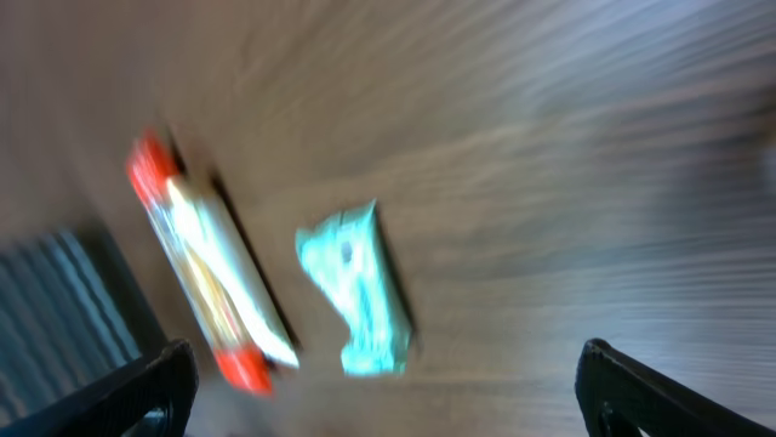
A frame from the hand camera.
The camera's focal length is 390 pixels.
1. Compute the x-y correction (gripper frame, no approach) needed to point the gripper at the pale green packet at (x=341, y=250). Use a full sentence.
To line the gripper up with the pale green packet at (x=341, y=250) in its own frame, it should move 33 mm left and 71 mm down.
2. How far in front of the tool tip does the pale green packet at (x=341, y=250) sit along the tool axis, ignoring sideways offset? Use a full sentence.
Moving straight along its axis, the tool tip reaches the level of the pale green packet at (x=341, y=250) after 180 mm.
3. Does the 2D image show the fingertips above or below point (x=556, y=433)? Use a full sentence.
The fingertips appear above point (x=556, y=433) in the 2D image.
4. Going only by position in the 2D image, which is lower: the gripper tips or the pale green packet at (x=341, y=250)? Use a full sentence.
In the 2D image, the gripper tips appear lower than the pale green packet at (x=341, y=250).
